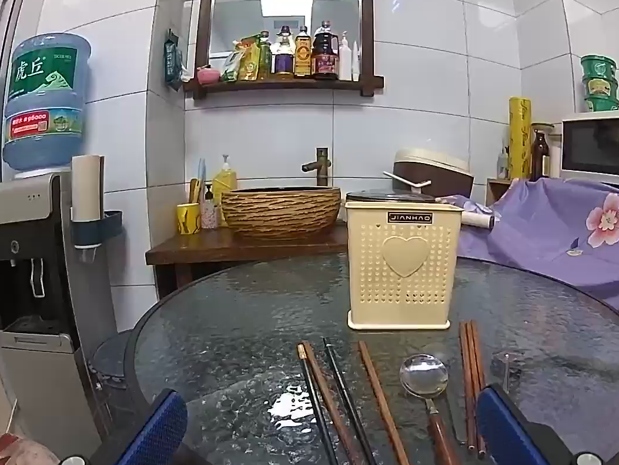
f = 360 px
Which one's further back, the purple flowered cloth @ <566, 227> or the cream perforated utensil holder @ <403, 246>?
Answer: The purple flowered cloth.
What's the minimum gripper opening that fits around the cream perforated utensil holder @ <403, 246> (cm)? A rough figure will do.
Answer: 13 centimetres.
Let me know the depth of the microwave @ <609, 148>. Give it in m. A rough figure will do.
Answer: 0.83 metres.
